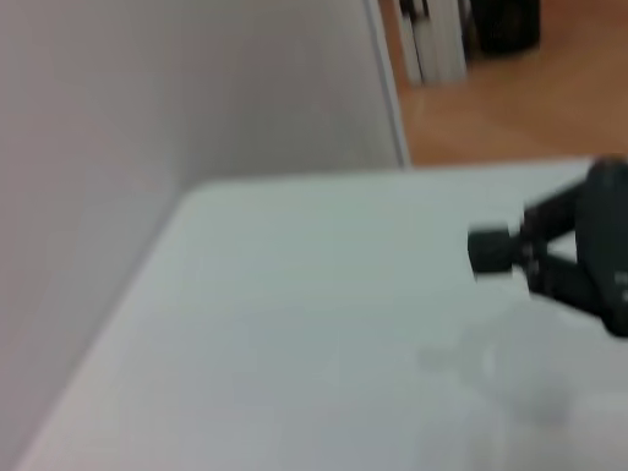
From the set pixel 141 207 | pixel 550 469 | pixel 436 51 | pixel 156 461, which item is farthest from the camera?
pixel 436 51

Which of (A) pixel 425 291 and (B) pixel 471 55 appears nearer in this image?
(A) pixel 425 291

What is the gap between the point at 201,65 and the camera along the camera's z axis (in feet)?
2.309

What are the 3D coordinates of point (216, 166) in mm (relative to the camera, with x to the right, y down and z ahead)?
(-93, -65, 711)

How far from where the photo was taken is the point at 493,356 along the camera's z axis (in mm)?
479

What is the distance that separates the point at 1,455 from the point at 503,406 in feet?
0.976

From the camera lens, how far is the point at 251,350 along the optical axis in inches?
21.79

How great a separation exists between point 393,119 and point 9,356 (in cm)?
98.5

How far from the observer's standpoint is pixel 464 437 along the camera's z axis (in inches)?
17.15

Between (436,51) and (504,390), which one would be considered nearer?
(504,390)

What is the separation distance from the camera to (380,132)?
1.257 meters

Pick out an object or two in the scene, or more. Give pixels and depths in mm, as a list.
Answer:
- grey wall [114,81]: 575 mm

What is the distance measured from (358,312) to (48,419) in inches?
8.82

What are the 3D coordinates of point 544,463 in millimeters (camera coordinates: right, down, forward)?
(125, 124, 407)

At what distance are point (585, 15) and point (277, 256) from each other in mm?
2281

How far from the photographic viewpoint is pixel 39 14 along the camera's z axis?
0.506 m

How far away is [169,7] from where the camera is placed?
2.171 feet

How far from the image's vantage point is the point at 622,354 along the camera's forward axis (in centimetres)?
45.0
